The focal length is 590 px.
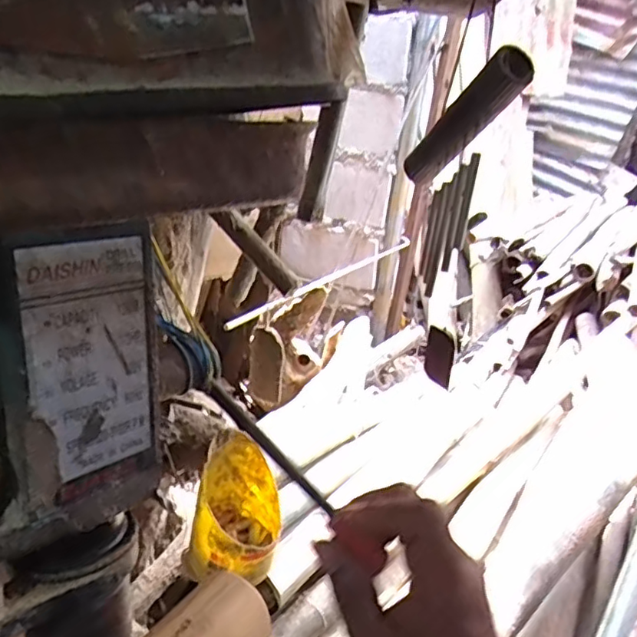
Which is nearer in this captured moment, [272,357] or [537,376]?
[272,357]

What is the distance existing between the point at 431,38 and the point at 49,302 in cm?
182.4

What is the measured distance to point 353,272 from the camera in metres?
2.015

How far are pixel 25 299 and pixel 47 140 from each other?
6.0cm

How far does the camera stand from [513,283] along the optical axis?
2.026m

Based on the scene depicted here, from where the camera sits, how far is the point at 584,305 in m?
1.964

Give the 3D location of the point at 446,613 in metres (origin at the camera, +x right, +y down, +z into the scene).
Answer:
(0.056, 0.130, 0.259)

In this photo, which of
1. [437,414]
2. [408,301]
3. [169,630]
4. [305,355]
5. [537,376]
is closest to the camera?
[169,630]

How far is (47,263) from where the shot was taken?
17.3 cm

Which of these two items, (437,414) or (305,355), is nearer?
(305,355)

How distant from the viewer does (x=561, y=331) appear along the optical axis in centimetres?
192.9

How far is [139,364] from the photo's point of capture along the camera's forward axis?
20.6 cm

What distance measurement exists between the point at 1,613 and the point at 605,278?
197.1 centimetres

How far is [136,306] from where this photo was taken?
19.9 cm

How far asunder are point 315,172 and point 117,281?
1.788 ft

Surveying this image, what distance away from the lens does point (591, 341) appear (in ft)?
6.001

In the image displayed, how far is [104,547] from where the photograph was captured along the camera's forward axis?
22.9 centimetres

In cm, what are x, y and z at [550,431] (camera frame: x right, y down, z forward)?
(48.1, 23.5, 121.4)

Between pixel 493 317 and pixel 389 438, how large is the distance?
0.822 m

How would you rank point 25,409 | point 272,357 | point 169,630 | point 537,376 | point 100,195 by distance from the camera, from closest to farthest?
1. point 100,195
2. point 25,409
3. point 169,630
4. point 272,357
5. point 537,376

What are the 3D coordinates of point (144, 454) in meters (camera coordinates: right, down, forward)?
(-0.064, 0.050, 0.216)

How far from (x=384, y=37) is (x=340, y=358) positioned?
104.7 cm

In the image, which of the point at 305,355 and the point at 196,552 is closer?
the point at 196,552
